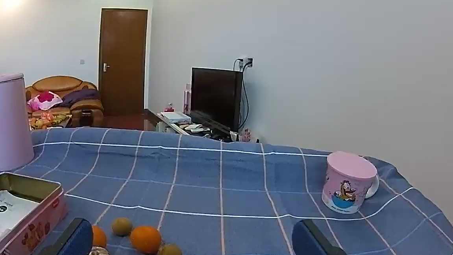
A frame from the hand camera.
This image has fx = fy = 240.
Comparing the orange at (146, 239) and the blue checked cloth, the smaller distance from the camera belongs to the orange.
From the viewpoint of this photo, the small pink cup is 33 centimetres away.
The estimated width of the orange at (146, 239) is 4 centimetres.
